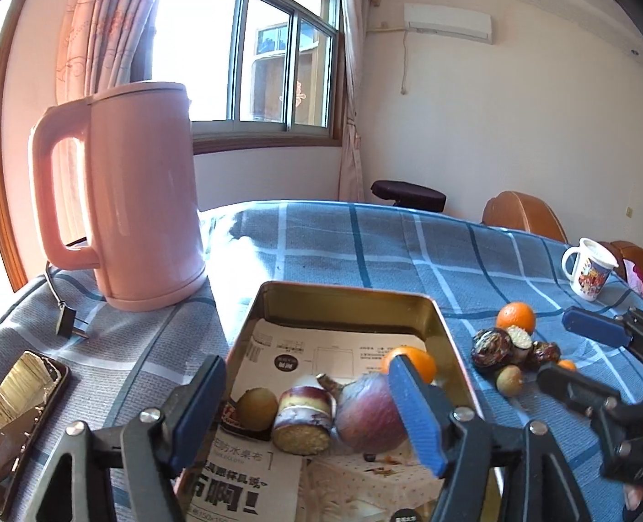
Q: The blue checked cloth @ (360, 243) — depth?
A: Its depth is about 38.4 centimeters.
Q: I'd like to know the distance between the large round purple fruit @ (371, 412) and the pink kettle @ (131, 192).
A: Around 26.2 centimeters.
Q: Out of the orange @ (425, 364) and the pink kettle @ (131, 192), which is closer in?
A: It looks like the orange is nearer.
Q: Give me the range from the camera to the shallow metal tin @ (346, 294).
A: I'd say 23.3 centimeters.
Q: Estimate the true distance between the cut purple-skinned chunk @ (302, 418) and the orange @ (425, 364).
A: Roughly 9.6 centimeters.
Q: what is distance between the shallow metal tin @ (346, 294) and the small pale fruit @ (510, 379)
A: They're about 16.1 centimeters apart.
